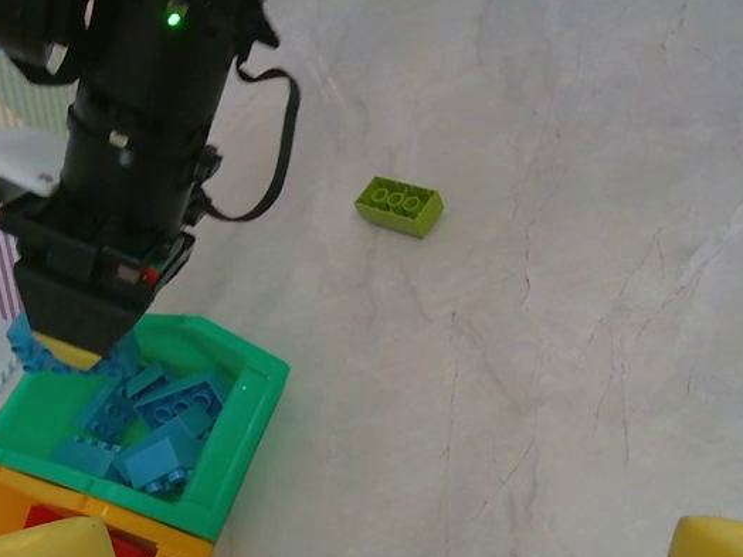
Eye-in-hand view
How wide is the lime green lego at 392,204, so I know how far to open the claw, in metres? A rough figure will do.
0.04

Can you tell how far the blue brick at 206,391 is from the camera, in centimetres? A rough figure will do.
39

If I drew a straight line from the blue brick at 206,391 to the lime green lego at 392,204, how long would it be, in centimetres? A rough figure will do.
20

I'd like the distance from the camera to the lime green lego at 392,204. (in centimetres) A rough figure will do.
43

